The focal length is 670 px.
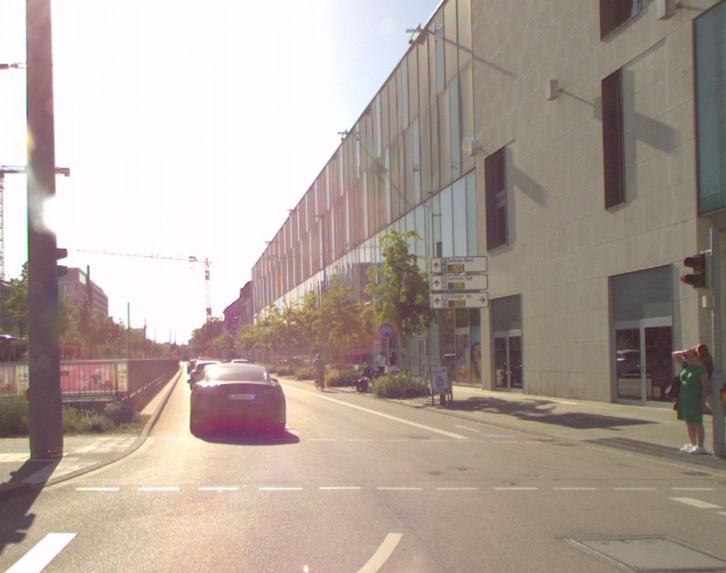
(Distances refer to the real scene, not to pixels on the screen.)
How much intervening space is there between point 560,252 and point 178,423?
1353 cm

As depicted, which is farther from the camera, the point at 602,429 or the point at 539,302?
the point at 539,302

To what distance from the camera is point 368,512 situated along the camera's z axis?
6.51 metres

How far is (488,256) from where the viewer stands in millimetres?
27797

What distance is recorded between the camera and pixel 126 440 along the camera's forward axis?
1139 cm

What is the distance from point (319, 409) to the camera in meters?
20.6

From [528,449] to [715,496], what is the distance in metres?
4.12

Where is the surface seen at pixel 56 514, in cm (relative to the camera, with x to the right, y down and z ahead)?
(-299, 218, 593)

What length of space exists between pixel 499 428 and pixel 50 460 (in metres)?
10.4

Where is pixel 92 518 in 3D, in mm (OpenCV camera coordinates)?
(-2610, 2200, 5925)

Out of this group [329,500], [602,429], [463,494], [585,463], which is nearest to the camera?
[329,500]

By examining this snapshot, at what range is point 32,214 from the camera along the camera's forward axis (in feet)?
30.6

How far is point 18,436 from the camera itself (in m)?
12.2

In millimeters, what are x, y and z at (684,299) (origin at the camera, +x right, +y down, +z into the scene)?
(7410, 416, 17757)

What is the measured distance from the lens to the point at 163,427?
1410 centimetres

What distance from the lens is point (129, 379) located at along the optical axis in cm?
1616

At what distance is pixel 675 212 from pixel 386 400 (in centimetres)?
1153

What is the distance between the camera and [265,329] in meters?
66.1

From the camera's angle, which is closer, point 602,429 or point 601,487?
point 601,487

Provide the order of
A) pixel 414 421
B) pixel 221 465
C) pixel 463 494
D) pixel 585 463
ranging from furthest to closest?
pixel 414 421 > pixel 585 463 > pixel 221 465 > pixel 463 494

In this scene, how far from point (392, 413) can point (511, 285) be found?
8.31 m

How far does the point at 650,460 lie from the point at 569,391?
37.5 ft

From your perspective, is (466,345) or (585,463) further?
(466,345)
